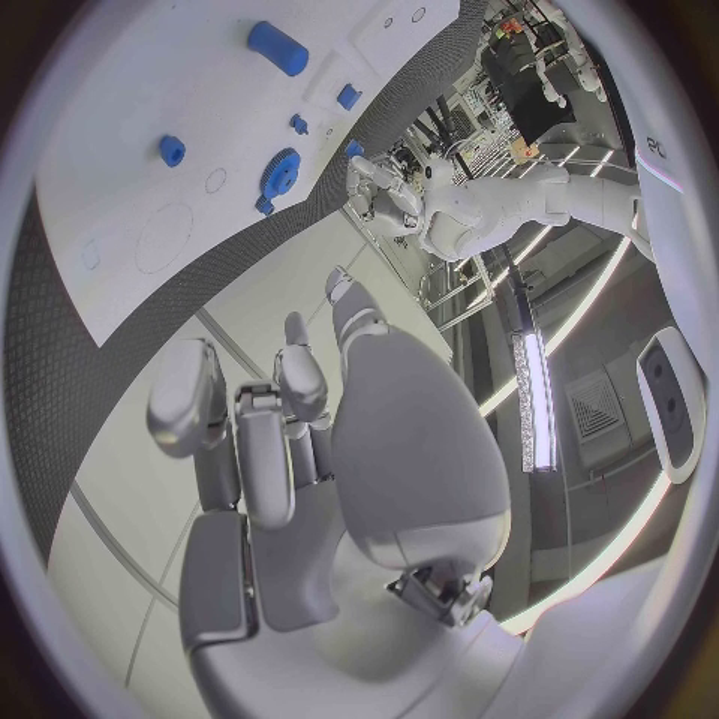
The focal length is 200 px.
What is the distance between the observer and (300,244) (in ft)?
3.77

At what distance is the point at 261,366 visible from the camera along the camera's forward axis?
3.317 feet

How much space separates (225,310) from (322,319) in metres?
0.58

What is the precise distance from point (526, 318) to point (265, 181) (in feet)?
2.65

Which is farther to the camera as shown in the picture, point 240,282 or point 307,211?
point 240,282

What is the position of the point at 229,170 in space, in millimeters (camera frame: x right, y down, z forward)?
(-122, -151, 144)

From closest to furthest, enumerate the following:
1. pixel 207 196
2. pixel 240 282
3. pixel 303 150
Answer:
pixel 207 196
pixel 303 150
pixel 240 282

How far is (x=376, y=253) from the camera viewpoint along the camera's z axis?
1.41 metres

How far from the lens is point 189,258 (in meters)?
0.19

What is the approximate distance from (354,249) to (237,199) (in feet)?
4.38

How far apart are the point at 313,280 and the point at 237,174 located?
110.0 cm

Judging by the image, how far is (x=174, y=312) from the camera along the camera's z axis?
23.1cm

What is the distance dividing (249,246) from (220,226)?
5.32 inches

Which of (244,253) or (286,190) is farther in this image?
(244,253)

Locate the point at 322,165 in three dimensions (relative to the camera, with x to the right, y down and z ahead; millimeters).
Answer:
(-57, -293, 311)

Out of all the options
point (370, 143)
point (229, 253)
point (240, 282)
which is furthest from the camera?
point (240, 282)

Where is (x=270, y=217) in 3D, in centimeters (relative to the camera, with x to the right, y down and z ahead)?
(-15.0, -20.7, 31.5)

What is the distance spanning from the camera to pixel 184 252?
0.17 m

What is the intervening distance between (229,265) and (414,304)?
135.4 cm

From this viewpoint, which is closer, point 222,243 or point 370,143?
point 222,243

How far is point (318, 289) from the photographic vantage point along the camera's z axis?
124.1 cm

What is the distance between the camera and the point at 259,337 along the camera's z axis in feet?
3.30

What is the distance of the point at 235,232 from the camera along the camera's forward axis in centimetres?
24.7
